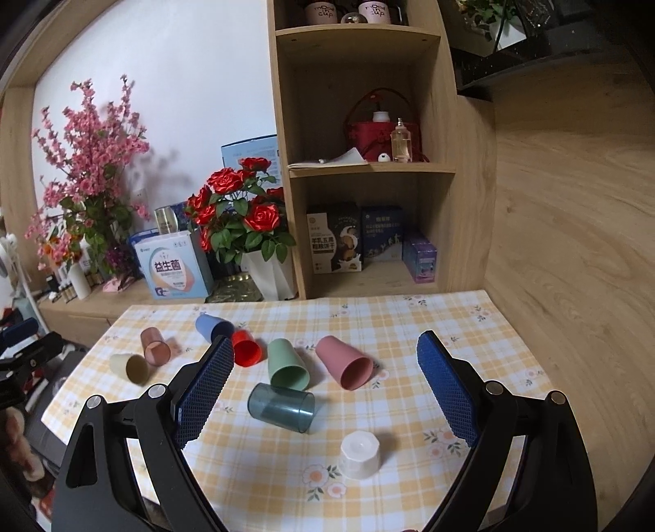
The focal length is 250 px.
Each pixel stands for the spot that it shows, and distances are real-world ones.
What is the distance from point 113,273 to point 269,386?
115.0cm

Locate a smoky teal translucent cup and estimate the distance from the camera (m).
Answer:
[281,406], 0.332 m

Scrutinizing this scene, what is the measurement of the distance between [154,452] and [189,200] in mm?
776

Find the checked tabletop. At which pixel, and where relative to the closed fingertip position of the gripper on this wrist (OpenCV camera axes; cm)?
(409,327), offset (20.1, 9.4, 42.9)

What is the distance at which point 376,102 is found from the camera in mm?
664

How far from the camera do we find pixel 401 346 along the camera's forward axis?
0.51 m

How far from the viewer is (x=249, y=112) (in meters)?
0.79

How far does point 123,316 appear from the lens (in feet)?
2.24

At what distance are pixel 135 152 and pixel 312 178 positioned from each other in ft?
2.34

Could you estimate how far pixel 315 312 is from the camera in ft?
2.15

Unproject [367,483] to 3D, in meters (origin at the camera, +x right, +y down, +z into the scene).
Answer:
(0.060, 0.292, 0.255)

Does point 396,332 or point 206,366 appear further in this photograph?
point 396,332

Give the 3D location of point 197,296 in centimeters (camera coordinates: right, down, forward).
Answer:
(-44.8, 8.8, 82.1)

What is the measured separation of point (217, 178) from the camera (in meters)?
0.57

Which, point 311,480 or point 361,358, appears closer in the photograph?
point 311,480

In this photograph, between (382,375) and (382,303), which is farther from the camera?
(382,303)

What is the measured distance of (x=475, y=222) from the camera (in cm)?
57.5

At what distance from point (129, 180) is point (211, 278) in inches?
28.27

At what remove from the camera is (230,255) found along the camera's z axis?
64.4cm
